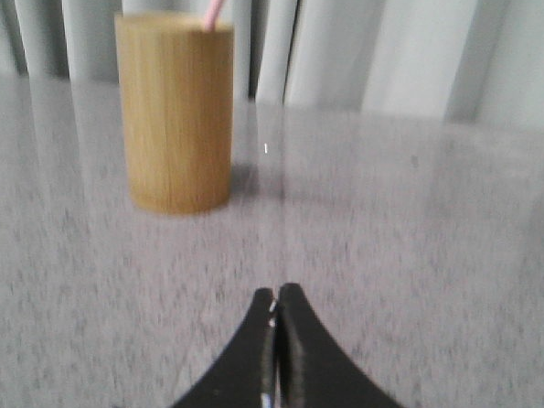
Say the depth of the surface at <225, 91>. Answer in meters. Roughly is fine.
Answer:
0.31
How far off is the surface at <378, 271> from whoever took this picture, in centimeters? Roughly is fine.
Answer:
29
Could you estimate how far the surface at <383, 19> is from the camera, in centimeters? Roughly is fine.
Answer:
64
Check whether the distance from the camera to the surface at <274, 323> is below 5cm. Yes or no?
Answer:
no
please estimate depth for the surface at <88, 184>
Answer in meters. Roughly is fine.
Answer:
0.37
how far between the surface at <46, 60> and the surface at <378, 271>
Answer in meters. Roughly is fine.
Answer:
0.63
